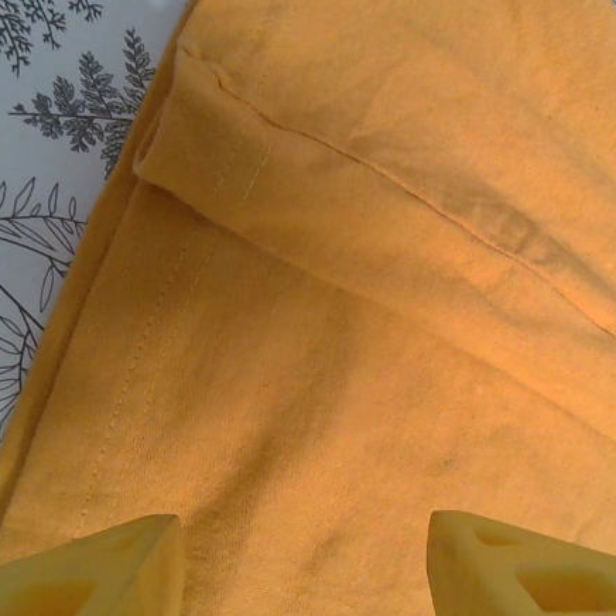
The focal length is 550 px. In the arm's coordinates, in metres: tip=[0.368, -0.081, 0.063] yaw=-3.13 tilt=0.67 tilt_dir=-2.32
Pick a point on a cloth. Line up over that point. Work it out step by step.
Cloth: pixel (396, 277)
Where the gripper would land: (215, 480)
Offset right in the picture ≈ 0.054 m
Offset up in the picture ≈ 0.051 m
Picture right, in the arm's axes = (cos(yaw), sin(yaw)) = (cos(-3.13), sin(-3.13)) = (-1.000, -0.012)
Picture up, in the arm's axes = (-sin(yaw), cos(yaw)) = (0.012, -1.000)
Move = offset right × picture right + offset up × picture up = 0.054 × (-1.000, -0.012) + 0.051 × (0.012, -1.000) = (-0.053, -0.052) m
New position = tip + move = (0.368, -0.081) + (-0.053, -0.052) = (0.315, -0.133) m
Length of the move = √((-0.053)² + (-0.052)²) = 0.074 m
Lined up to begin with (within 0.02 m)? 0.074 ≥ 0.02, so no
